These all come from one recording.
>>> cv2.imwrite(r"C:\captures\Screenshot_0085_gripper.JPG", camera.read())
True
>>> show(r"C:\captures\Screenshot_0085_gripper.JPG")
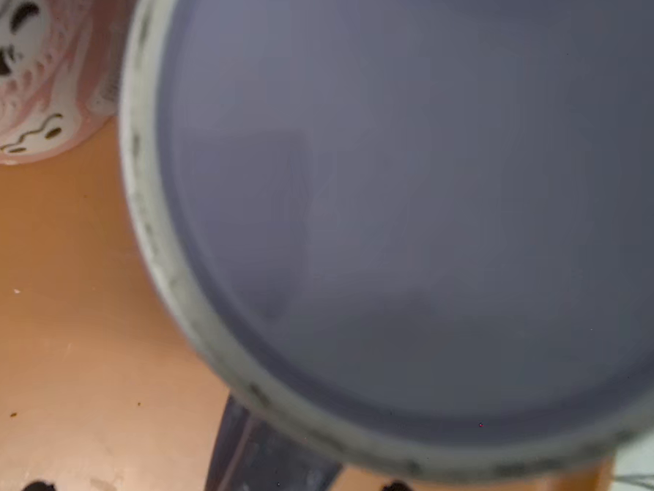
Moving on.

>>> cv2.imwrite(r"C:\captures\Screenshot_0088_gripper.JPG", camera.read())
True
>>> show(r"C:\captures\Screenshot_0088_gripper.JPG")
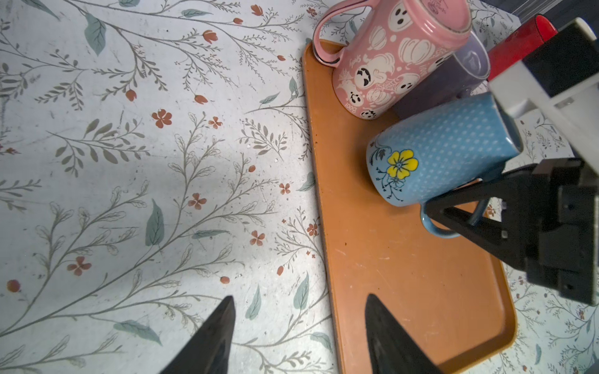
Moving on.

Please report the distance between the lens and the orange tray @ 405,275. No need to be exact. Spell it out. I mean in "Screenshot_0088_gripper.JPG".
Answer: twenty-four centimetres
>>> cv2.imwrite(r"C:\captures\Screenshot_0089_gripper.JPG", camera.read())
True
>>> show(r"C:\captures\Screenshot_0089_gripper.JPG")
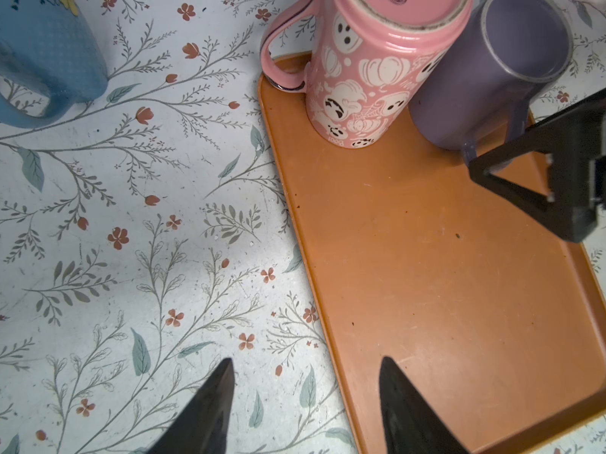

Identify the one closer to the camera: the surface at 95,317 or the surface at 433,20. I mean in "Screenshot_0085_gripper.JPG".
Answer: the surface at 433,20
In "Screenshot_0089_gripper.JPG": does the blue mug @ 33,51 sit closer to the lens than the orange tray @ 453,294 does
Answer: yes
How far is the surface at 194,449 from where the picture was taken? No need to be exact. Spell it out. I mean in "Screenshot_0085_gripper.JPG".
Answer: fourteen centimetres
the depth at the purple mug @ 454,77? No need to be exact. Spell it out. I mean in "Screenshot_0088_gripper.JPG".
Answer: twenty-three centimetres
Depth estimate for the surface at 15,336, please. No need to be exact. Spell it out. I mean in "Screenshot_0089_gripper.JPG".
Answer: twenty centimetres
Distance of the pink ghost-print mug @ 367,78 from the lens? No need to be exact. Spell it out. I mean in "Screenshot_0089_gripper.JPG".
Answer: sixteen centimetres
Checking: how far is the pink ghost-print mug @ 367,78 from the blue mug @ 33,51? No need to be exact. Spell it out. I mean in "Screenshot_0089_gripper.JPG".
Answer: twenty-two centimetres
